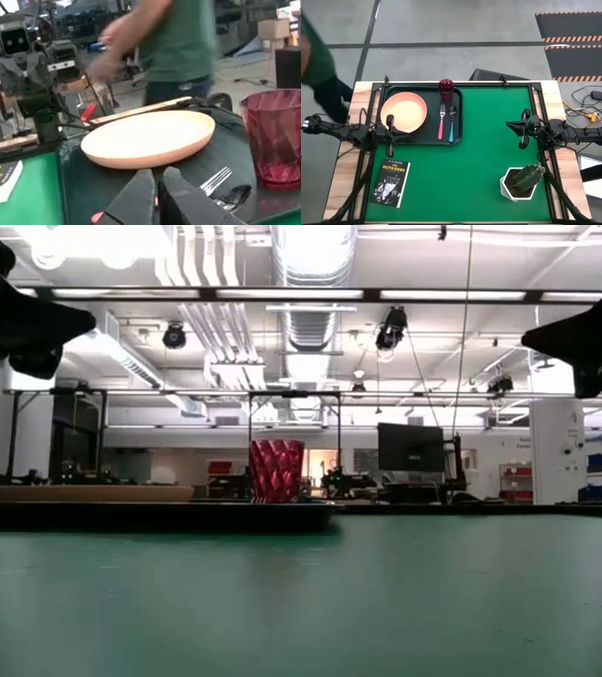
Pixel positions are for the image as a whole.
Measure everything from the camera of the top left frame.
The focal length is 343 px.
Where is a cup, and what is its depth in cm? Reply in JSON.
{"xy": [278, 137], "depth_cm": 41.0}
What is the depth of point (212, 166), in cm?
52.9
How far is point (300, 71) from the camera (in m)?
3.473
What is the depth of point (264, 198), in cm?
41.6
